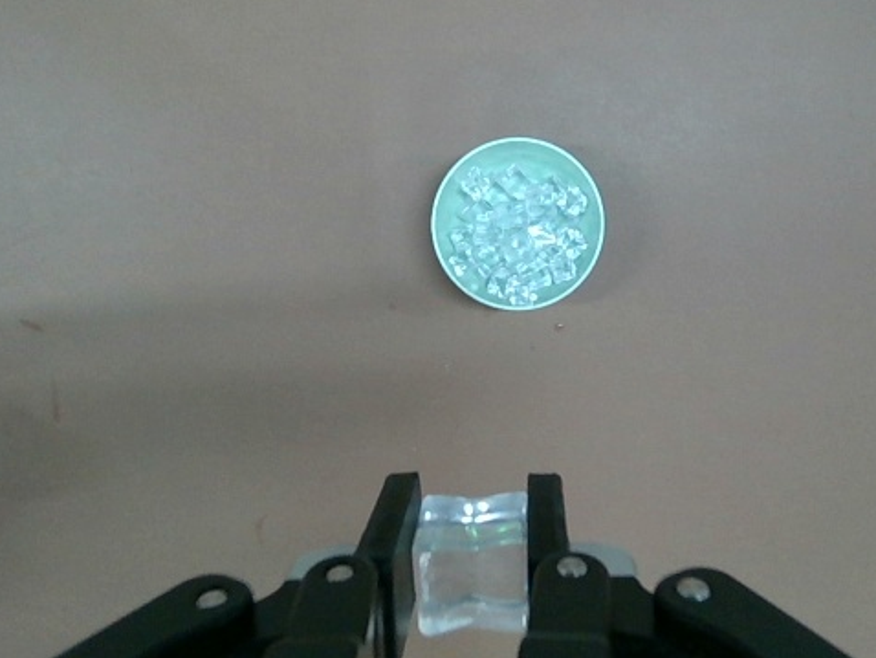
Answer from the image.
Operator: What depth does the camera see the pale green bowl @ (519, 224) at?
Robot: Around 22.6 inches
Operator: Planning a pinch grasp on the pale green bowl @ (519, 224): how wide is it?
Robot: Around 5.4 inches
